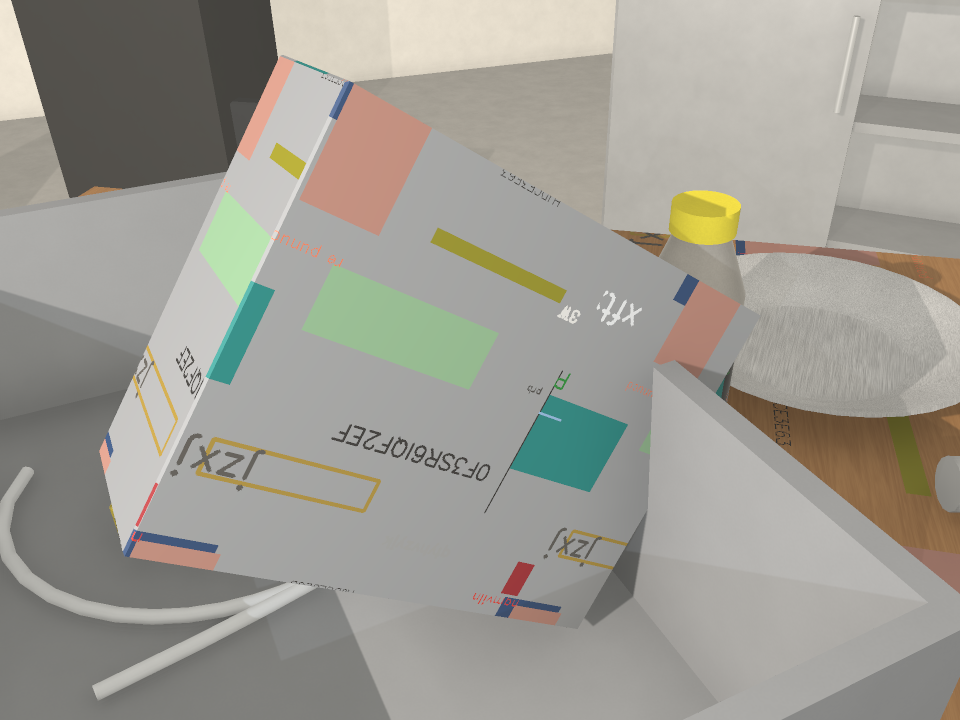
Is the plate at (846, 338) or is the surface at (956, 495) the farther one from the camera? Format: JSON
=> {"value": "plate at (846, 338)"}
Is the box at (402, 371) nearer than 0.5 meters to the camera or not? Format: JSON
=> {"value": true}
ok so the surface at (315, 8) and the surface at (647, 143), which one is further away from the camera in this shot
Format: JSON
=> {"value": "surface at (315, 8)"}
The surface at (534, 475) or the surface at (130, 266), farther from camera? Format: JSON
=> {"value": "surface at (130, 266)"}
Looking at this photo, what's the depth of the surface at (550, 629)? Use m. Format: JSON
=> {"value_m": 0.359}
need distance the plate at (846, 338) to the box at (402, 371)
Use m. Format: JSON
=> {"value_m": 0.379}
